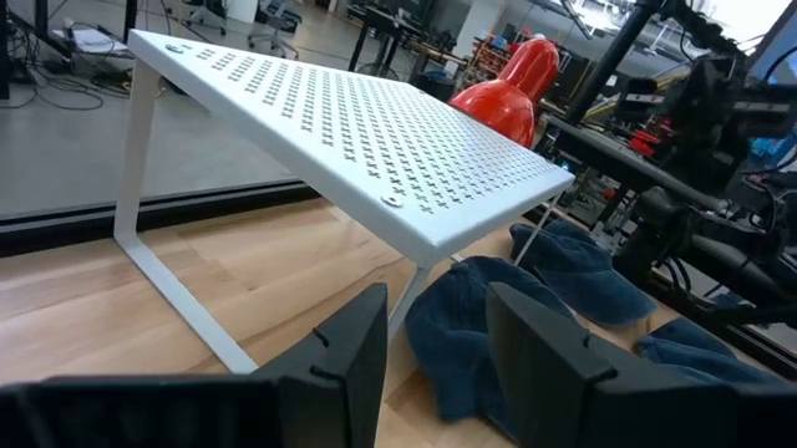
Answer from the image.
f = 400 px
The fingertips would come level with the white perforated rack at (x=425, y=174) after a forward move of 12.0cm.
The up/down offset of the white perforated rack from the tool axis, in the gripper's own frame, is 0.7cm up.
